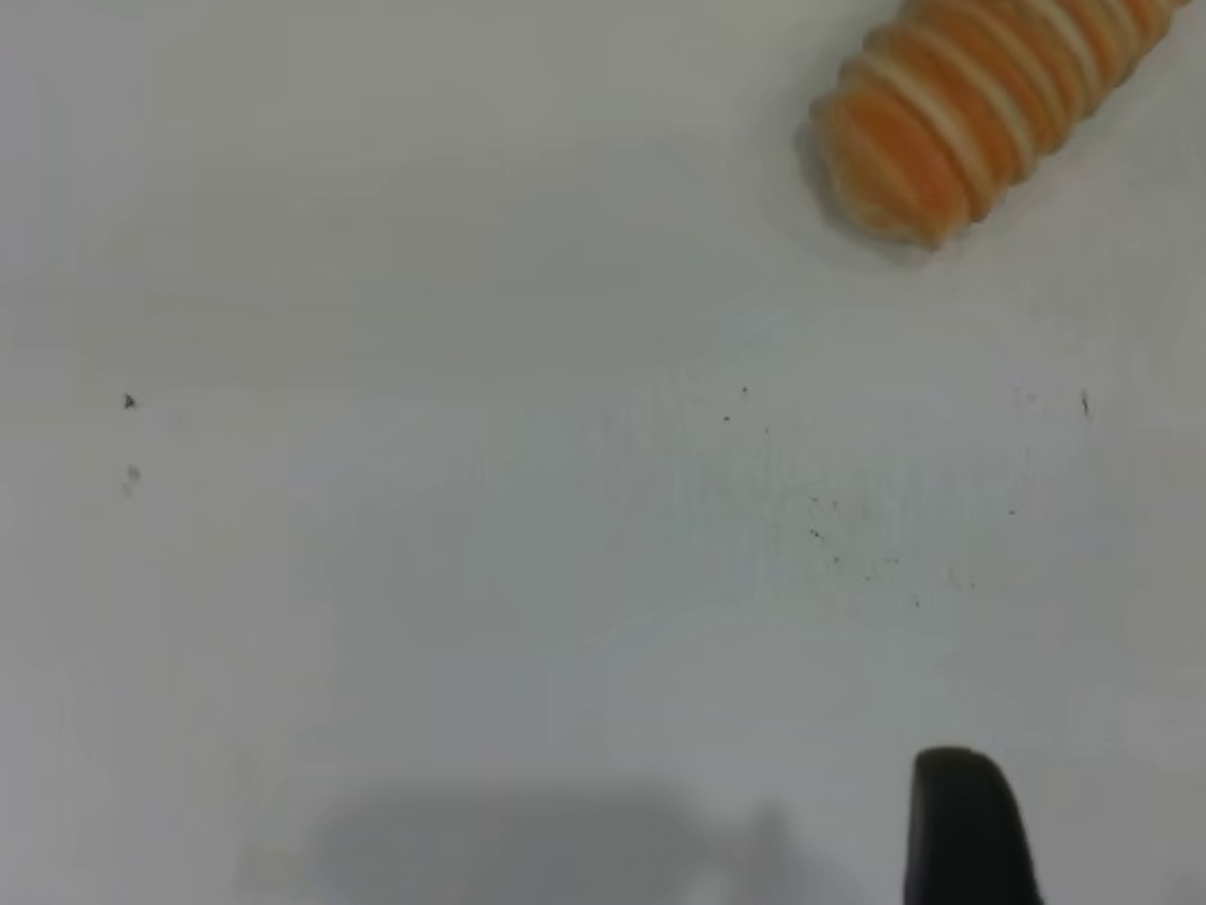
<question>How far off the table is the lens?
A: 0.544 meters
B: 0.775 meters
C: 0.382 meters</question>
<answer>C</answer>
